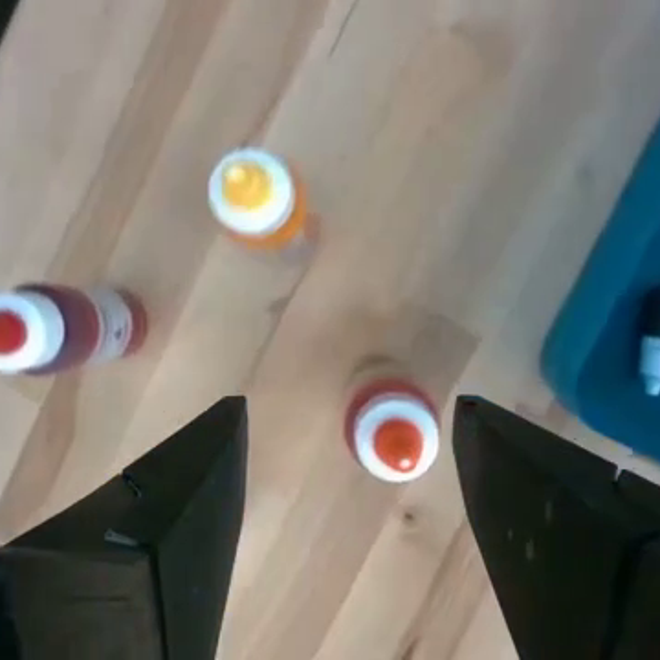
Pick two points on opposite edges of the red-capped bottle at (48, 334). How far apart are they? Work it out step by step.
Physical span: about 3.2 cm
Endpoints: (48, 285), (48, 373)
Span in pixels = 373 - 285 = 88 px
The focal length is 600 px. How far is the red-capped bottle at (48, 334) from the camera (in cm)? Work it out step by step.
Depth = focal length * physical span / span in pixels = 600 * 3.2 / 88 = 21.8 cm
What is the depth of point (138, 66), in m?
0.290
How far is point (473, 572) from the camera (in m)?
0.286
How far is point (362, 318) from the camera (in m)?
0.286
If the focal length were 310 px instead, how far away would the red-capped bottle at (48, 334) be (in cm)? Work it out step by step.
Depth = focal length * physical span / span in pixels = 310 * 3.2 / 88 = 11.3 cm
